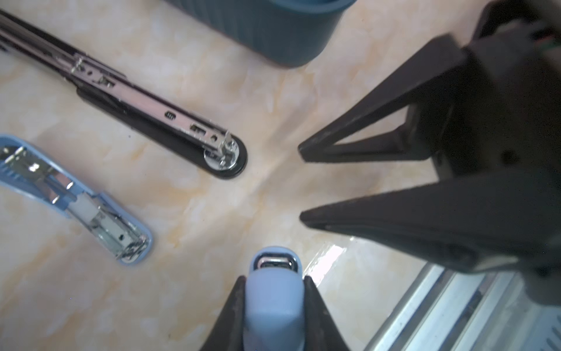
the camera and the small light-blue stapler at (273, 303) more than 4.1 cm apart?
[1] Yes
[2] No
1
Find the depth of the aluminium rail at (455, 303).
[1] 29 cm
[2] 9 cm
[3] 17 cm
3
Depth reading at the point at (207, 85)?
[1] 39 cm
[2] 19 cm
2
Looking at this photo, is the point at (120, 24) farther from the camera than the point at (105, 225)?
[1] No
[2] Yes
2
